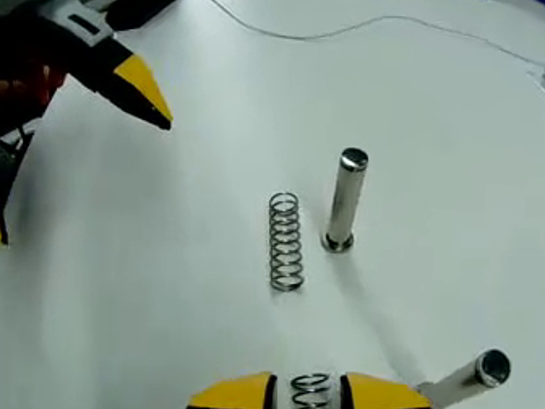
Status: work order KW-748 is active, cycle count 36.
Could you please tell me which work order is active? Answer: KW-748
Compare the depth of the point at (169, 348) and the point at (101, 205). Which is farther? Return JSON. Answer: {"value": "point at (101, 205)"}
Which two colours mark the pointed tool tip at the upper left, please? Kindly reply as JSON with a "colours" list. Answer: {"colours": ["yellow", "black"]}
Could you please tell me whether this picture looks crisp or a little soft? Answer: The picture looks a little soft, with fine detail slightly blurred.
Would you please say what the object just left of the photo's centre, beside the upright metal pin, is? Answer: A metal coil spring
